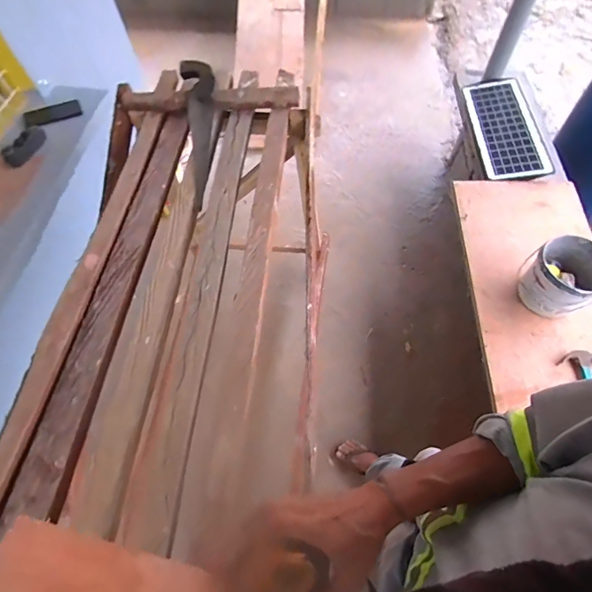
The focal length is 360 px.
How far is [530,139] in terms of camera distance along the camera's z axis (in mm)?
1443

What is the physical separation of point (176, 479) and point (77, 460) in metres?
0.157

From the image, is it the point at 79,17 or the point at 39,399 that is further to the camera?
the point at 79,17

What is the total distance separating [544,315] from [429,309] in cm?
58.5

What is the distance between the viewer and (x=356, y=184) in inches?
82.77

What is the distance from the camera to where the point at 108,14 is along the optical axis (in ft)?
5.046

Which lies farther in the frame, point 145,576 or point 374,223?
point 374,223

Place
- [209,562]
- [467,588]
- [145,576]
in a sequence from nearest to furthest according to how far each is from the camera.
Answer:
1. [467,588]
2. [145,576]
3. [209,562]

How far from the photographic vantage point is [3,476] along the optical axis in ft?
1.810

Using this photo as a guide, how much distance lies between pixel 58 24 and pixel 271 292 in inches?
52.14

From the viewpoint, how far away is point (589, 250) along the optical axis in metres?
1.044

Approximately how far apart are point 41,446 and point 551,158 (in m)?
1.827

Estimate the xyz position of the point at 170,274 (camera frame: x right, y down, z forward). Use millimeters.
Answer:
(-242, -42, 715)

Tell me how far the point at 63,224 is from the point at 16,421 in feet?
2.381

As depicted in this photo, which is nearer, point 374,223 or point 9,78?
point 9,78

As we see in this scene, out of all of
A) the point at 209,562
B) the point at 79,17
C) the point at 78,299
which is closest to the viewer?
the point at 209,562

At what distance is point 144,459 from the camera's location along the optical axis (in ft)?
1.798

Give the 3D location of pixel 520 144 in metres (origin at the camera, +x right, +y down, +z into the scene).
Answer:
(0.931, -0.626, 1.448)

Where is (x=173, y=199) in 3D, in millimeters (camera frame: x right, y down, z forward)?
(-269, -215, 816)

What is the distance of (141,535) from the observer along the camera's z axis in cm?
49.2

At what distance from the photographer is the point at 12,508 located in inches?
20.59

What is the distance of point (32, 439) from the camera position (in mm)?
579

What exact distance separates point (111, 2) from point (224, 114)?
3.648ft
